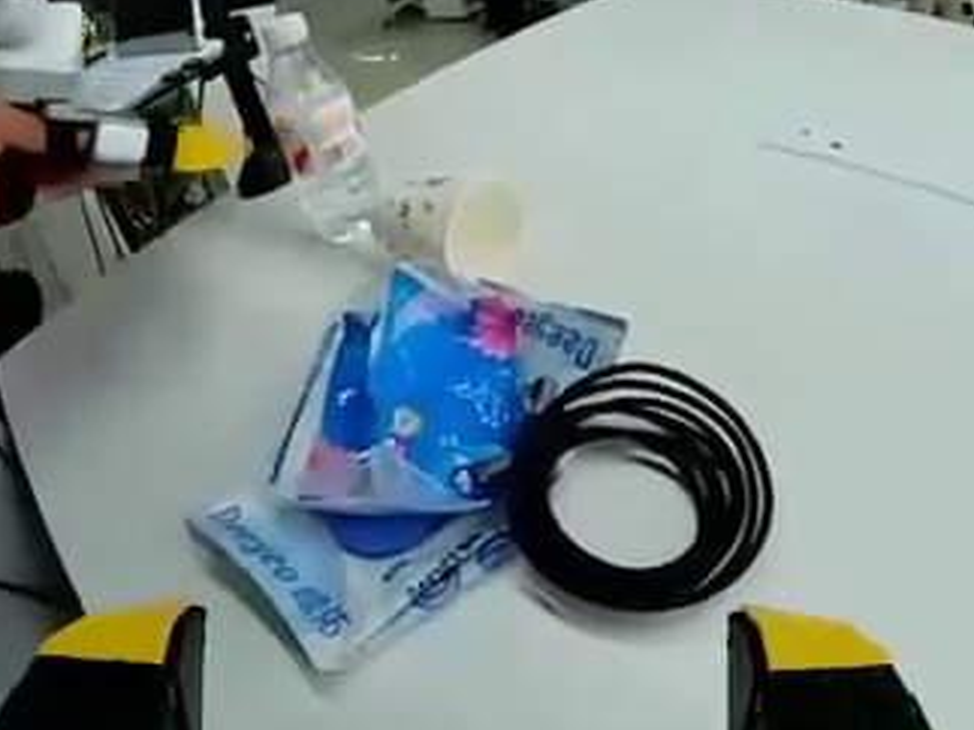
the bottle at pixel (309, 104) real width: 0.054 meters
